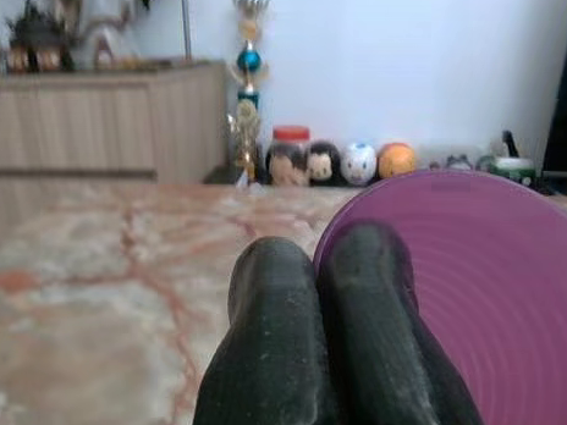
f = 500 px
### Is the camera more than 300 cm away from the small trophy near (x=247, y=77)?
no

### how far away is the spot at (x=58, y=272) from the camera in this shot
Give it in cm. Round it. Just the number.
50

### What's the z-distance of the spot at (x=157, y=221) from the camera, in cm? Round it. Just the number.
65

